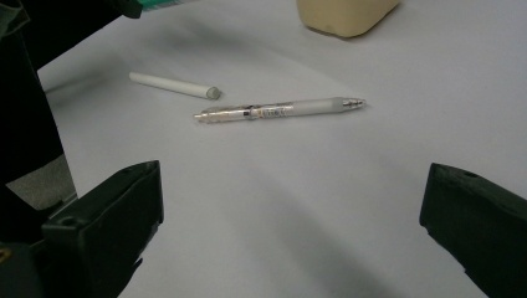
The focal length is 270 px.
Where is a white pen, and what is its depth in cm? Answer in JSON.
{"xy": [218, 114], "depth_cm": 23.9}
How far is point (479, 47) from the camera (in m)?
0.196
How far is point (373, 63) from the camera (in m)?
0.222
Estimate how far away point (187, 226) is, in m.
0.194
